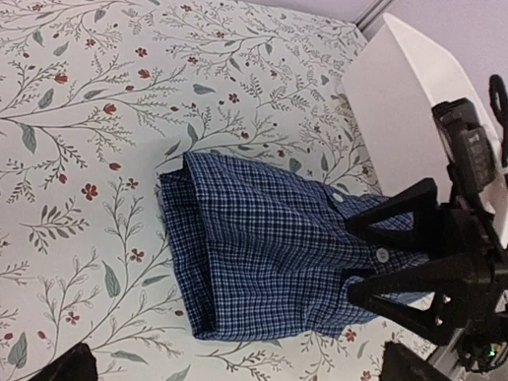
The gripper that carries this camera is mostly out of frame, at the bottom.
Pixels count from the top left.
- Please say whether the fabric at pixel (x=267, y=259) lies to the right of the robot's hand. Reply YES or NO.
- YES
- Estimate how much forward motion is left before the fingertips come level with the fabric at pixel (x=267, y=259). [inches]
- 7.4 in forward.
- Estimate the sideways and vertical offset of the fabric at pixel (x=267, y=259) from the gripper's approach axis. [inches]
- 1.0 in right; 3.8 in down.
